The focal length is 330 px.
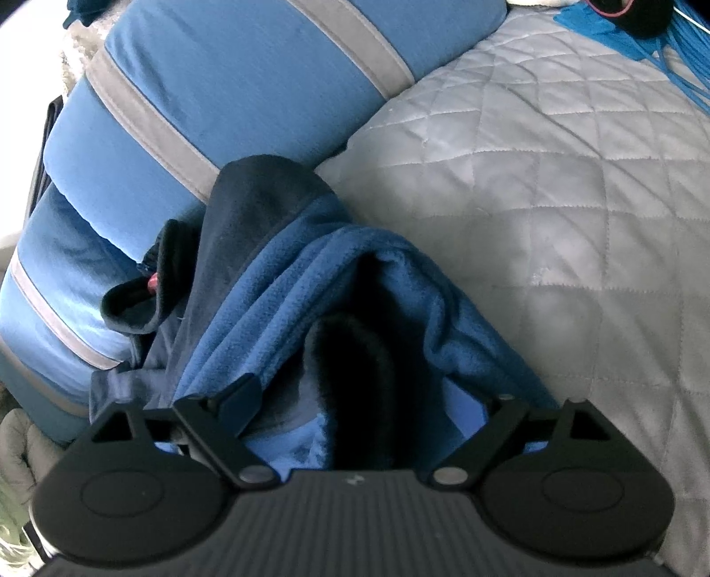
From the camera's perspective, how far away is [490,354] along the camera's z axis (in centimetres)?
12.2

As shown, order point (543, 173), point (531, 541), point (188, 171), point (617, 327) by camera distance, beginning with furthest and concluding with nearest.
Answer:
1. point (188, 171)
2. point (543, 173)
3. point (617, 327)
4. point (531, 541)

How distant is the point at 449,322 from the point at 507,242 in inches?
2.76

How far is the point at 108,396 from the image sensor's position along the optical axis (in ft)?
1.17

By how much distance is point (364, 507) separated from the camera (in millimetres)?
48

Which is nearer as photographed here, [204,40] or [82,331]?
[204,40]

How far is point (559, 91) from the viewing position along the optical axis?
0.17 metres

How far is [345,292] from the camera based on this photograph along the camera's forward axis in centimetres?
14.0

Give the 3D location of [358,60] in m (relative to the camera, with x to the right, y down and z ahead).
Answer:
(0.006, -0.233, 0.260)

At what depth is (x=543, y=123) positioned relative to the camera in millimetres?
174

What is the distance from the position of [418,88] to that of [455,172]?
13.4cm

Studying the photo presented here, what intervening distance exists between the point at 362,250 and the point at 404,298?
2.7 centimetres

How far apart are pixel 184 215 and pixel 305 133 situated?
0.17m

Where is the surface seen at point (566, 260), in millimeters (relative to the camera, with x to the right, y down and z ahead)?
(109, -19, 140)

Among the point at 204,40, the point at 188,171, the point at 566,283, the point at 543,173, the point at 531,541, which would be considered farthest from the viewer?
the point at 188,171

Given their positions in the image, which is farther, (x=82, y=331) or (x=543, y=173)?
(x=82, y=331)

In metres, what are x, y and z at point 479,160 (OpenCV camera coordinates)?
(0.085, -0.092, 0.194)

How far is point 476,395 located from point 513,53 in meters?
0.31

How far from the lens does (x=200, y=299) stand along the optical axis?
0.23 meters

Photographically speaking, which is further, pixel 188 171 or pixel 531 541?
pixel 188 171

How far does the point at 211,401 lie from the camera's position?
95 millimetres

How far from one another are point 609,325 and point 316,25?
333 millimetres

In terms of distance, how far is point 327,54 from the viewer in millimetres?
253
